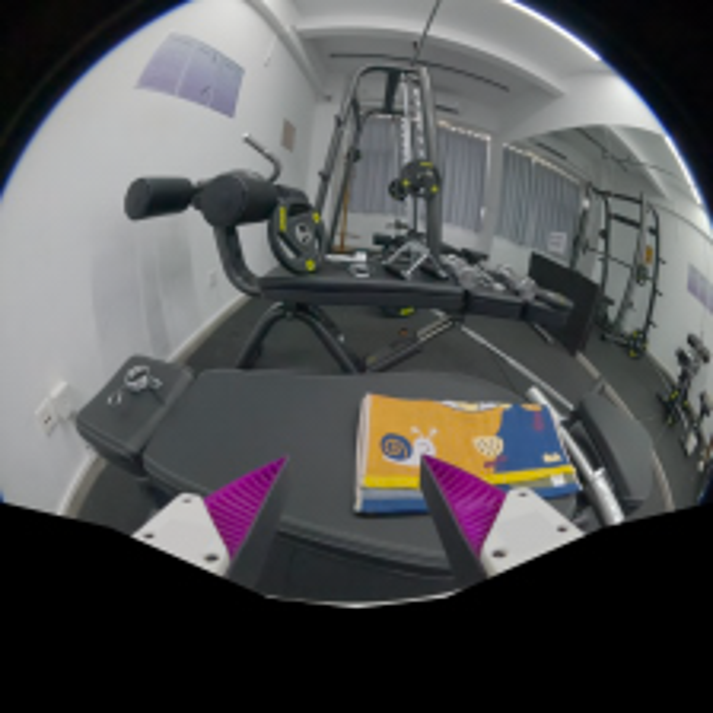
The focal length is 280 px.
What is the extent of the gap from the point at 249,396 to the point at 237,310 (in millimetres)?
1794

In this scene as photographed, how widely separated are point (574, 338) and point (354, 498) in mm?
2613

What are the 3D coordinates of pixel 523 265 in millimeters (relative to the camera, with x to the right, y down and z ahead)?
(3259, -1751, 4533)

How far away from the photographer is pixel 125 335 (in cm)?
86.5

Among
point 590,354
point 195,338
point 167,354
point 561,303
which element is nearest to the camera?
point 561,303

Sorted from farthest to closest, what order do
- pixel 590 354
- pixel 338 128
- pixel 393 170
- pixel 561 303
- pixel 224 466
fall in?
1. pixel 393 170
2. pixel 590 354
3. pixel 338 128
4. pixel 561 303
5. pixel 224 466

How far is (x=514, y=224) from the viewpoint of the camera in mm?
4155

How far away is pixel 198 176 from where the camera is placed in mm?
1129

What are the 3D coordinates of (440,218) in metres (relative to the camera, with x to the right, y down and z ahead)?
(0.692, -1.131, 2.026)

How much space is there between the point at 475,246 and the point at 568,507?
5.141 m

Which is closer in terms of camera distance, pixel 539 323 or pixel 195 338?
pixel 539 323

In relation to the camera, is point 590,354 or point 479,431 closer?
point 479,431

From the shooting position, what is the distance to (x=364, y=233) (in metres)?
4.476

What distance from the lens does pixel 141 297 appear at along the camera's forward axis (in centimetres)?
93.9

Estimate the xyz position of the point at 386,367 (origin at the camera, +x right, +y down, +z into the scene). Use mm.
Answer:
(117, 47, 1080)

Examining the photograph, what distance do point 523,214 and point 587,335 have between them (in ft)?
11.357

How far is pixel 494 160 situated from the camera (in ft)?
11.490

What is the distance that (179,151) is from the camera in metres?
0.862

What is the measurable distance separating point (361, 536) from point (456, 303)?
0.784m

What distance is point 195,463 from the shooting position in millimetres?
304

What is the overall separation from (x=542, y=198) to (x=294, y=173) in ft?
14.724

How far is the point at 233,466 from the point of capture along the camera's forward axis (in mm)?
314
